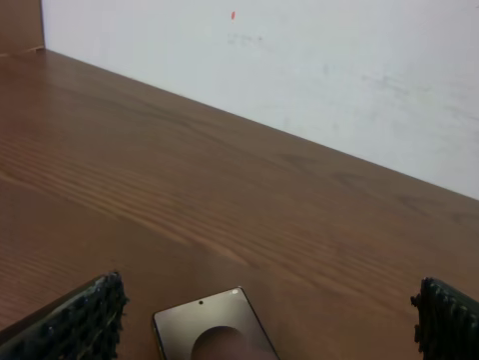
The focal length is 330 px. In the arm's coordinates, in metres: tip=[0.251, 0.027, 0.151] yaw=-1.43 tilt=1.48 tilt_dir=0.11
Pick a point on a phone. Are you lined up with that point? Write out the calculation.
Phone: at (210, 329)
Spot straight below the gripper: below the picture
Offset right in the picture: about -0.006 m
Offset up in the picture: about 0.084 m
Picture right, in the arm's axes = (cos(yaw), sin(yaw)) = (cos(-1.43), sin(-1.43)) = (0.140, -0.990)
Picture up, in the arm's axes = (-sin(yaw), cos(yaw)) = (0.990, 0.140)
Move = offset right * picture right + offset up * picture up = -0.006 * (0.140, -0.990) + 0.084 * (0.990, 0.140) = (0.082, 0.018) m
Goal = tip + move = (0.251, 0.027) + (0.082, 0.018) = (0.333, 0.045) m
Length of the move = sqrt(0.082^2 + 0.018^2) = 0.084 m
Lined up (within 0.02 m)? 0.084 >= 0.02, so no
